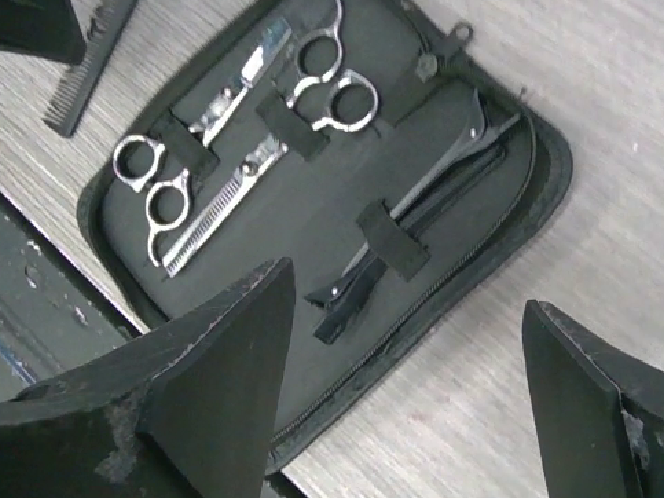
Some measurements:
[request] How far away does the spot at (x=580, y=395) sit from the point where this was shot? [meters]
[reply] About 0.092 meters.
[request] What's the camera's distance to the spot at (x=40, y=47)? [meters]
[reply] Close to 0.310 meters.
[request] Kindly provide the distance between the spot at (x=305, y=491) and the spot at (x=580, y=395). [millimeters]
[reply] Somewhere around 241 millimeters.
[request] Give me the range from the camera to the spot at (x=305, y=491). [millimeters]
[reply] Around 306 millimeters.
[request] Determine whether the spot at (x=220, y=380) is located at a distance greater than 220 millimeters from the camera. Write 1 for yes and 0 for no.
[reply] 0
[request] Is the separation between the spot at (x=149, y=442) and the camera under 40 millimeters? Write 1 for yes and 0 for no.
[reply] 0
